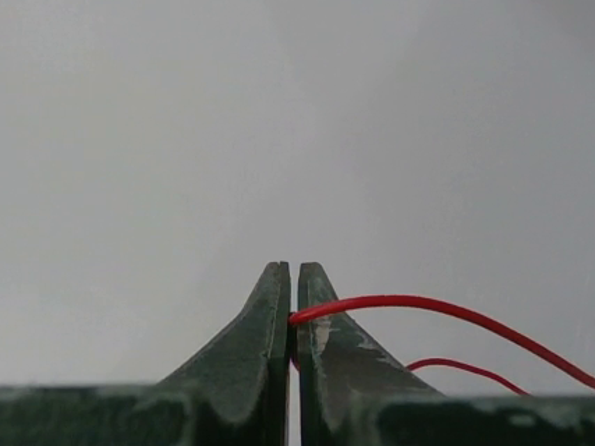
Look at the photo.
Camera-to-spot at (190, 372) range?
[1] 3 cm
[2] 14 cm
[3] 8 cm
[4] 5 cm
[3] 8 cm
Can you tell me whether the spot at (209, 363) or the spot at (133, 190) is closer to the camera?
[1] the spot at (209, 363)
[2] the spot at (133, 190)
[1] the spot at (209, 363)
What is the Euclidean distance between the spot at (133, 190) and the spot at (190, 372)?
[1] 27 cm
[2] 57 cm
[3] 119 cm
[2] 57 cm
I'd like the distance from the camera to the spot at (506, 216).
[1] 59 cm
[2] 39 cm
[1] 59 cm
Work out how far the spot at (577, 42) is from the camera's viewpoint.
[1] 104 cm
[2] 58 cm
[2] 58 cm
what is distance between the spot at (506, 216) and the spot at (532, 319)
[1] 21 cm
[2] 10 cm
[2] 10 cm
I'm wondering how far the spot at (49, 156) is from the spot at (209, 363).
[1] 91 cm
[2] 61 cm
[3] 136 cm
[2] 61 cm
